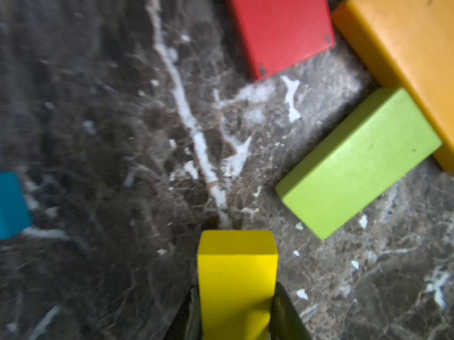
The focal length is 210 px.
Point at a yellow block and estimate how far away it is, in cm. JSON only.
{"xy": [237, 255], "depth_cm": 7.6}
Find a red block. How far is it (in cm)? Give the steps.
Position in the image: (284, 29)
Opposite edges: (241, 40), (329, 13)
Size in pixels = √((329 - 241)² + (40 - 13)²) = 92 px
True size ≈ 3.0 cm
Depth = focal length × true size / size in pixels = 210 × 3.0 / 92 = 6.8 cm
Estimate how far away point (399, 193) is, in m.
0.10
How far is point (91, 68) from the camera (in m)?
0.09
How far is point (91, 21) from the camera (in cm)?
8.3
